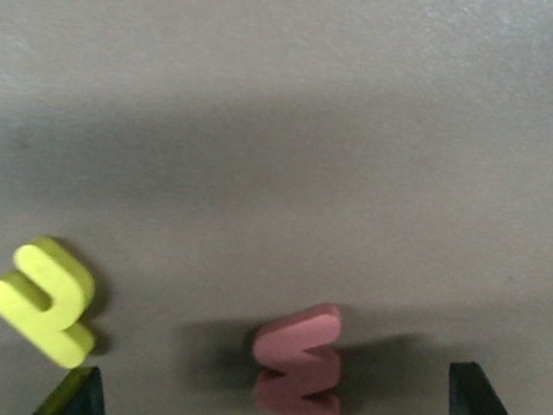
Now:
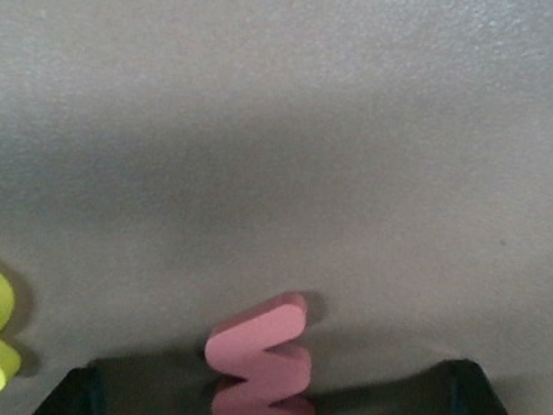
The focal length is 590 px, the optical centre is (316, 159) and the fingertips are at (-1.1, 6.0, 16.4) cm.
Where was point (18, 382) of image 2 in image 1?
[91, 359]
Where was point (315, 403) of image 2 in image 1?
[341, 396]
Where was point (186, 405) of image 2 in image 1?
[232, 387]
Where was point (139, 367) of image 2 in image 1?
[195, 353]
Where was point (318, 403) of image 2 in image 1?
[343, 395]
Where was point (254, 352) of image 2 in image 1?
[294, 352]
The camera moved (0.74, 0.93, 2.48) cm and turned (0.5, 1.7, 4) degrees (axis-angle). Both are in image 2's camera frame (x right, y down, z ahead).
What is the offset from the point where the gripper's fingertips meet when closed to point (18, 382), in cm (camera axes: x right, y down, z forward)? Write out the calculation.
In image 1: (91, 359)
Lens distortion: small
With the camera's turn undone = (91, 359) rotated by (-0.5, -1.7, -4) degrees = (85, 383)
Parallax in x = 85 - 18 = 67 px
Pixels from centre = 85 - 316 = -231 px
Depth = (focal length * move right - pixels from centre * move ahead) / parallax = (590 * 0.74 - (-231) * 2.48) / 67 = (436.6 - (-572.88)) / 67 = 1009.48 / 67 = 15.1 cm
Right of the camera = (x - centre x) * depth / focal length = (18 - 316) * 15.1 / 590 = -7.6 cm
Down from the camera = (y - centre y) * depth / focal length = (382 - 159) * 15.1 / 590 = 5.7 cm
From the fingertips = (right, down, depth) - fingertips = (-7.6, 5.7, 15.1) - (-1.1, 6.0, 16.4) = (-6.5, -0.3, -1.3) cm
Is that point where the fingertips would close? no
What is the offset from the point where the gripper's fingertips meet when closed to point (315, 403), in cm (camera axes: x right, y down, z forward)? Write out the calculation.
In image 1: (341, 396)
Lens distortion: small
With the camera's turn undone = (341, 396) rotated by (-0.5, -1.7, -4) degrees = (340, 400)
Parallax in x = 340 - 315 = 25 px
Pixels from centre = 340 - 316 = 24 px
Depth = (focal length * move right - pixels from centre * move ahead) / parallax = (590 * 0.74 - 24 * 2.48) / 25 = (436.6 - 59.52) / 25 = 377.08 / 25 = 15.1 cm
Right of the camera = (x - centre x) * depth / focal length = (315 - 316) * 15.1 / 590 = 0.0 cm
Down from the camera = (y - centre y) * depth / focal length = (403 - 159) * 15.1 / 590 = 6.2 cm
From the fingertips = (right, down, depth) - fingertips = (0.0, 6.2, 15.1) - (-1.1, 6.0, 16.4) = (1.1, 0.2, -1.3) cm
Is that point where the fingertips would close? yes
